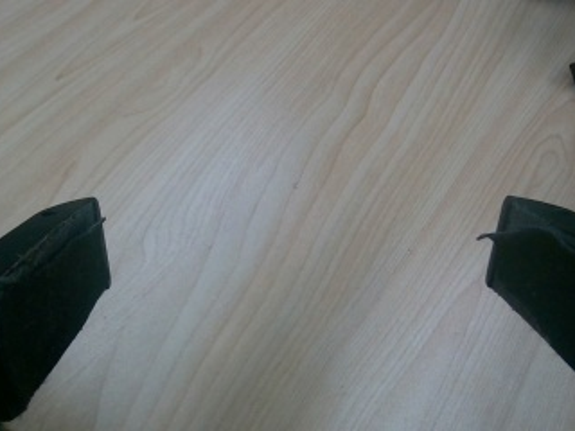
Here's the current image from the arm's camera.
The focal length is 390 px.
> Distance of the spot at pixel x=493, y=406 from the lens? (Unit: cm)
About 18.7 cm.
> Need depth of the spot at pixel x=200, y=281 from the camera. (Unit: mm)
About 207 mm from the camera.
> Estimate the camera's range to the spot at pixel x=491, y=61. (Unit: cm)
28.4 cm or so.
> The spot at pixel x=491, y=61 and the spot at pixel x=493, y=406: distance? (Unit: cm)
Somewhere around 22.8 cm.
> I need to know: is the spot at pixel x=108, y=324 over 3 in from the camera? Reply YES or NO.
YES.
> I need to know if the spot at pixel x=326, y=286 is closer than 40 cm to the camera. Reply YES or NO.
YES.
